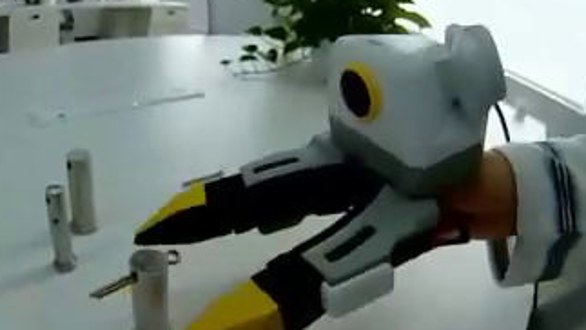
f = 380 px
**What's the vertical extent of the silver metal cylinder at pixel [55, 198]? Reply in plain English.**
It stands 6.3 centimetres high.

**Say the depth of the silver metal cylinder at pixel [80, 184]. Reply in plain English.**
I'd estimate 26.6 centimetres.

